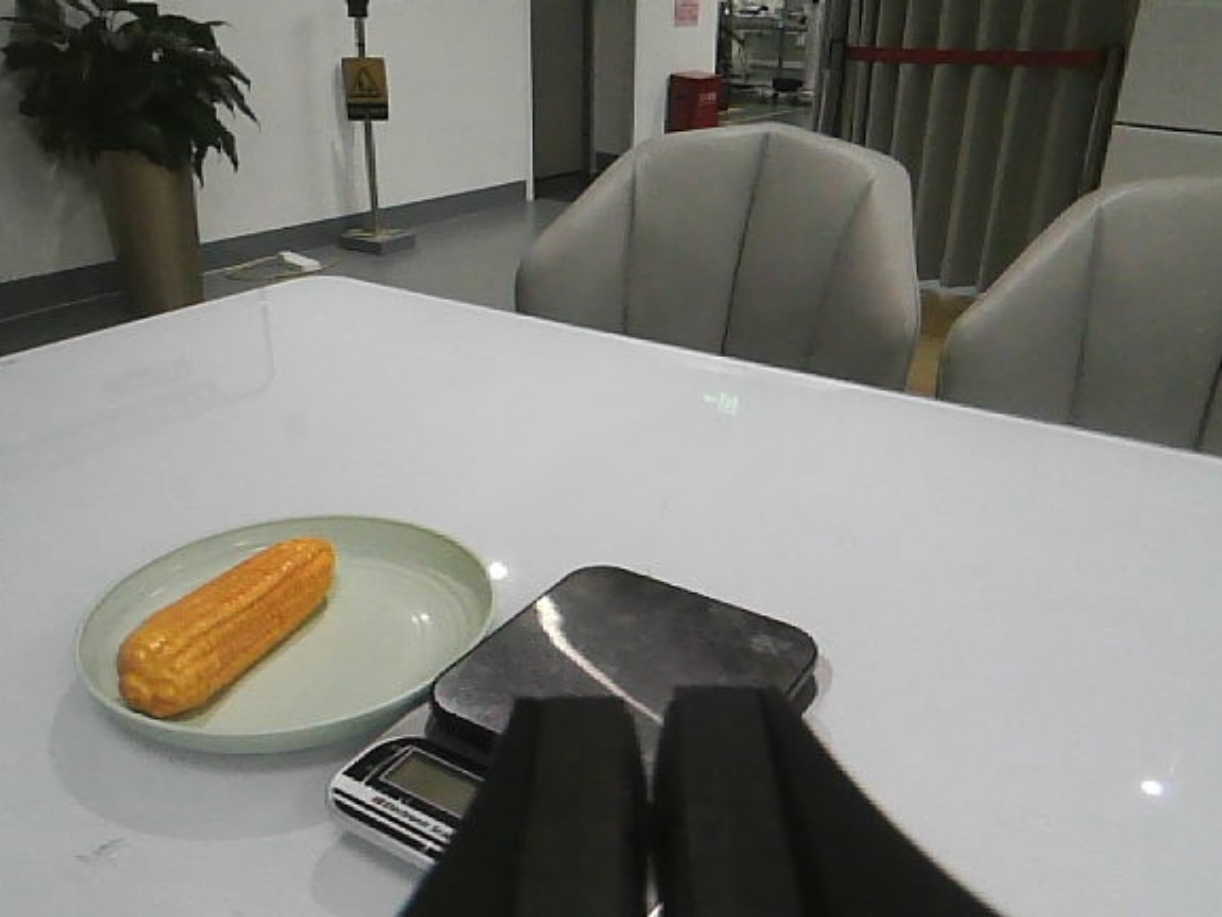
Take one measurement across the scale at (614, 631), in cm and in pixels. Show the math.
Physical size ≈ 20.9 cm
Opposite edges: (328, 794), (751, 612)
Size in the image = √((751 − 328)² + (794 − 612)²) = 460 px
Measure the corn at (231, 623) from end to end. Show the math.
Physical size ≈ 12.3 cm
Opposite edges: (121, 697), (333, 555)
Size in the image = √((333 − 121)² + (697 − 555)²) = 255 px
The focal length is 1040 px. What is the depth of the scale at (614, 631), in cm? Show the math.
Depth = focal length × physical size ÷ size in the image = 1040 × 20.9 ÷ 460 = 47.3 cm
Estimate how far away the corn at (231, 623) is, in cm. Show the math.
Depth = focal length × physical size ÷ size in the image = 1040 × 12.3 ÷ 255 = 50.2 cm
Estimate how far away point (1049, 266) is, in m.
1.05
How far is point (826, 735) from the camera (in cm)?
48.0
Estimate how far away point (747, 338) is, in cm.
125.5
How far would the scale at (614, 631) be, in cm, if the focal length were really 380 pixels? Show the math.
Depth = focal length × physical size ÷ size in the image = 380 × 20.9 ÷ 460 = 17.3 cm
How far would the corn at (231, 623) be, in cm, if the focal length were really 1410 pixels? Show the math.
Depth = focal length × physical size ÷ size in the image = 1410 × 12.3 ÷ 255 = 68.0 cm
